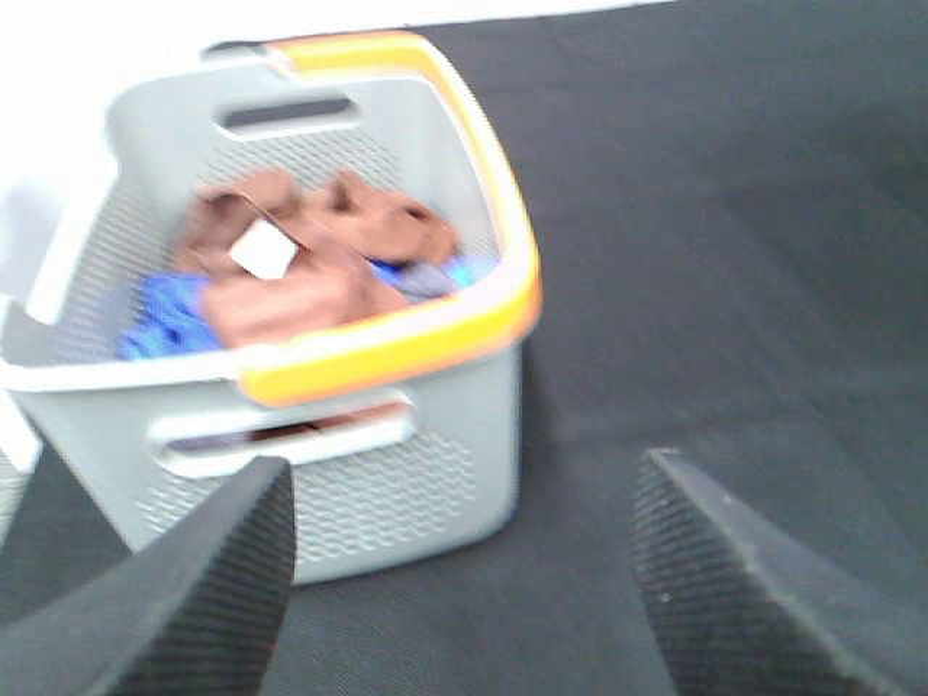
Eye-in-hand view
1. For a 2 in opening, is the small white tag near (266, 253) narrow enough? Return a boolean.
true
2. Of the grey basket near (416, 485) and the small white tag near (266, 253), which lies nearer to the camera?
grey basket
